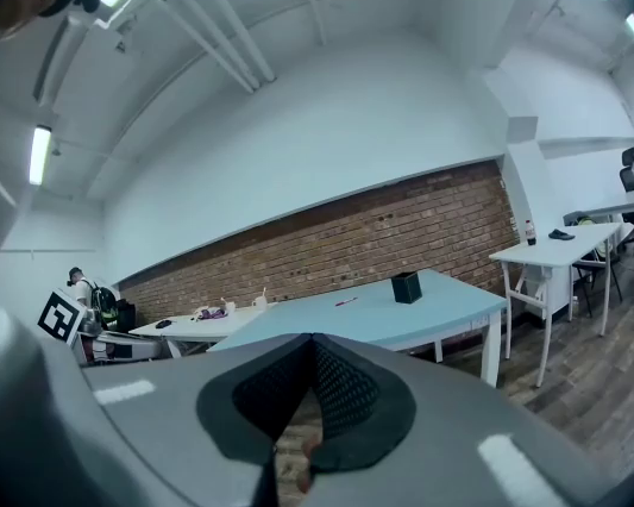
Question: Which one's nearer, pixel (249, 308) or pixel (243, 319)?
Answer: That would be pixel (243, 319).

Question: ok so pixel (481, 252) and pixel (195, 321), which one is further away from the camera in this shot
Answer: Farther: pixel (195, 321)

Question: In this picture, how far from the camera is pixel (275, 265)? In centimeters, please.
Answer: I'd say 141 cm.

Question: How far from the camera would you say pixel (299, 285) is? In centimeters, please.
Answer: I'd say 137 cm.

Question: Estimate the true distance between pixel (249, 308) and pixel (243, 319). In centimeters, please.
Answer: My estimate is 29 cm.

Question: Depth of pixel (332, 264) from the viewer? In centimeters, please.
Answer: It's roughly 131 cm from the lens.

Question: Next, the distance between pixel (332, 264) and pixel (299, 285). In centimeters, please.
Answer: It's about 30 cm.

